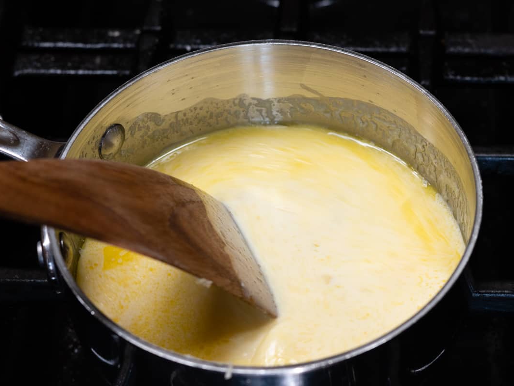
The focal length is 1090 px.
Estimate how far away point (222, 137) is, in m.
0.476
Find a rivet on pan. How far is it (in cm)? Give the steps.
Pixel: (111, 142)
Edges: (103, 159), (120, 124)
Span in the image = √((120 − 103)² + (159 − 124)²) = 39 px
Actual span ≈ 1.5 cm
Distance from the camera = focal length × actual span / span in the image = 1090 × 1.5 / 39 = 41.9 cm
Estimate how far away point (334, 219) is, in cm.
42.6
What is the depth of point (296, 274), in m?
0.403
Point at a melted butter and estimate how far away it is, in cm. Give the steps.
Pixel: (302, 247)
Edges: (88, 294), (450, 213)
Span in the image = √((450 − 88)² + (294 − 213)²) = 371 px
Actual span ≈ 14.1 cm
Distance from the camera = focal length × actual span / span in the image = 1090 × 14.1 / 371 = 41.4 cm
